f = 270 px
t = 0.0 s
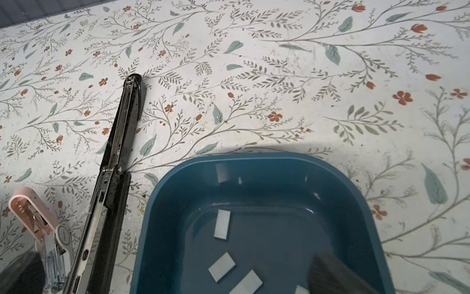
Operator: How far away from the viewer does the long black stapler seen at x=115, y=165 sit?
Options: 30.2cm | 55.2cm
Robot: 30.2cm
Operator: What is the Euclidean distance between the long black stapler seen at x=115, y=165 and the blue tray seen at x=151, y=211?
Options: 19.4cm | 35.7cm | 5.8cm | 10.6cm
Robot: 10.6cm
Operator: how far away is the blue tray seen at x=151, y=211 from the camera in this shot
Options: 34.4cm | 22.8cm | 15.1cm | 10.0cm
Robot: 22.8cm
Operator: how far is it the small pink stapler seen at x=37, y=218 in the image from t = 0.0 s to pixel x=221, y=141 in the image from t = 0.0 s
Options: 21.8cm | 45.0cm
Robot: 21.8cm
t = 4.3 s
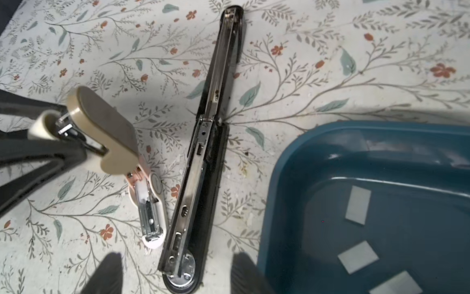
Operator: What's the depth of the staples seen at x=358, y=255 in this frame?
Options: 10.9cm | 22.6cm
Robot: 22.6cm
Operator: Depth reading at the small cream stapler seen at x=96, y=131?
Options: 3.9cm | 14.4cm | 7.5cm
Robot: 14.4cm
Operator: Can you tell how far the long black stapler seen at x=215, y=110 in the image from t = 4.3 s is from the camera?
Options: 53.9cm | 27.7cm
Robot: 27.7cm
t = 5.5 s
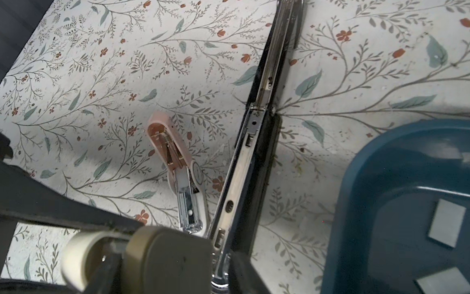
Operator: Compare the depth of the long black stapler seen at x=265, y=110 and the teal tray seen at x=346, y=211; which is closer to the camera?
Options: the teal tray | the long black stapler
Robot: the teal tray
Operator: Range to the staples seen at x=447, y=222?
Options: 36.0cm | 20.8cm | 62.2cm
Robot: 20.8cm
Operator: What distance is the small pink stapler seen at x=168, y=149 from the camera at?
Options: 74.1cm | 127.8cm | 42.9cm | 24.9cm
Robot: 24.9cm
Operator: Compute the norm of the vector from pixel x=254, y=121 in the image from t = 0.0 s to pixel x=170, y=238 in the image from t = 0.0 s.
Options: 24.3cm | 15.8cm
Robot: 15.8cm
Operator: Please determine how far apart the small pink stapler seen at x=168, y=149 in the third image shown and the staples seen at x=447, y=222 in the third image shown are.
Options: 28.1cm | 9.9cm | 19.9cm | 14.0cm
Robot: 19.9cm
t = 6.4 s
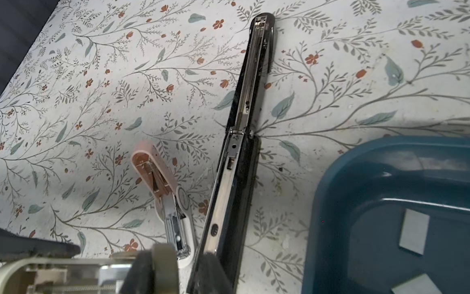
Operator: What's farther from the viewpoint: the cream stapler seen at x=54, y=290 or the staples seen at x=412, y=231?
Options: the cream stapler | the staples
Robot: the staples
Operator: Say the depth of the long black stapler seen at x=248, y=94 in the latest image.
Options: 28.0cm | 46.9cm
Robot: 28.0cm
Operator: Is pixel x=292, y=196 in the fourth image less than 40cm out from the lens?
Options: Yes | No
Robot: Yes
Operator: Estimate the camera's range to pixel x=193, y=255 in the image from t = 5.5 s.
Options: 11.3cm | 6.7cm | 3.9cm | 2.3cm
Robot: 11.3cm
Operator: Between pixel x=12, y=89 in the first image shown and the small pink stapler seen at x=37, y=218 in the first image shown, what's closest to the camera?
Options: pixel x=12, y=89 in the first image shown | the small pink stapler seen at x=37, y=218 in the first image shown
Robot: the small pink stapler seen at x=37, y=218 in the first image shown
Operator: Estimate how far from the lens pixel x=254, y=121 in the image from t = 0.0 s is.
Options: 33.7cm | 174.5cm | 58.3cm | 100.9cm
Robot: 33.7cm
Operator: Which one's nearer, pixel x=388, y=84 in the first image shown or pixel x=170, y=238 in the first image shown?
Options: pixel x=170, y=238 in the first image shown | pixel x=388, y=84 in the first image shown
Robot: pixel x=170, y=238 in the first image shown
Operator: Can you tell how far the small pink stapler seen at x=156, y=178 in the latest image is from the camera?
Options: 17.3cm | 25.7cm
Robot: 25.7cm
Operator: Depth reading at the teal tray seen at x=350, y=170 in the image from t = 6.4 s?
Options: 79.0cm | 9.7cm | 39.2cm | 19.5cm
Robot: 19.5cm
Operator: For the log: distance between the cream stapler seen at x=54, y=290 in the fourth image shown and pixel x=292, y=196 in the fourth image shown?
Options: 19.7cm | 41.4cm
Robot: 19.7cm
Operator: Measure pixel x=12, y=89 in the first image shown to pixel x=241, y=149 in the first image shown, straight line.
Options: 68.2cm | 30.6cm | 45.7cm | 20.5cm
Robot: 45.7cm
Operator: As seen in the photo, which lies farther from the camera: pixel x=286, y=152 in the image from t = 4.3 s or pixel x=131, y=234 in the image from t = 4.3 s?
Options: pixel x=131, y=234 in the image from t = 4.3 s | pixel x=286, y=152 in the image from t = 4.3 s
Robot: pixel x=131, y=234 in the image from t = 4.3 s
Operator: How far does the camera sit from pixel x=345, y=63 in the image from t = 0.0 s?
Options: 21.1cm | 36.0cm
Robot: 36.0cm
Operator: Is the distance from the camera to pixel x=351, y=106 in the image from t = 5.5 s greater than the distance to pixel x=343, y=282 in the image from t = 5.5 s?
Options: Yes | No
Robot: Yes
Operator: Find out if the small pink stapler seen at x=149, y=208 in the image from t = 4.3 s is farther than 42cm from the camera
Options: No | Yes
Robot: No
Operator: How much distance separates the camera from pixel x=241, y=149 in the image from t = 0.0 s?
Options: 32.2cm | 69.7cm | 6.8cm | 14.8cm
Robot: 32.2cm
